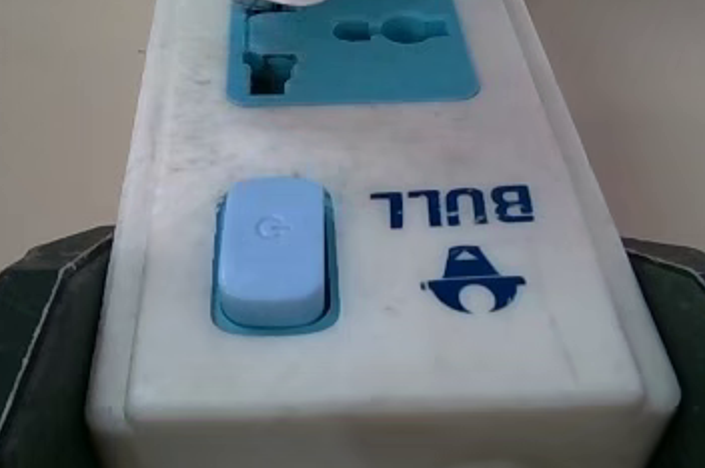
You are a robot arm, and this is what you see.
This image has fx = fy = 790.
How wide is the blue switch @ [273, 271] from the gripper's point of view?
1.1 cm
